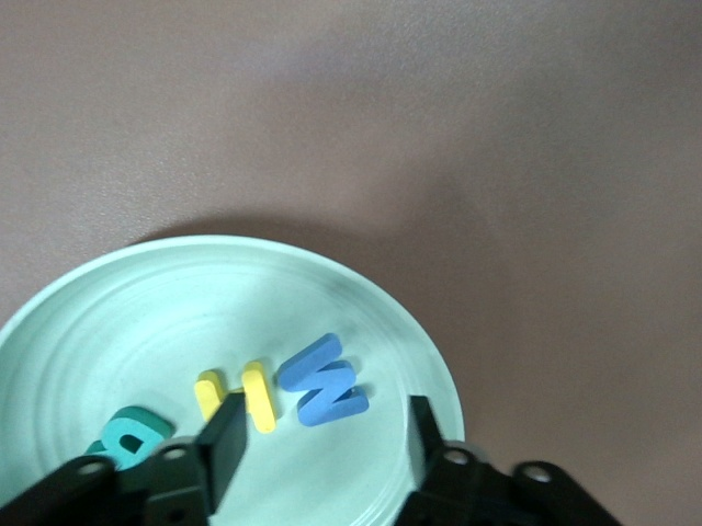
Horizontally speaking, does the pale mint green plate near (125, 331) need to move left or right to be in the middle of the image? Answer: Right.
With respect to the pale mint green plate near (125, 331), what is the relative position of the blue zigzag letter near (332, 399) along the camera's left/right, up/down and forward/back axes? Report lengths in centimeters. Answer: Right 8.7 cm / down 3.2 cm / forward 1.1 cm.
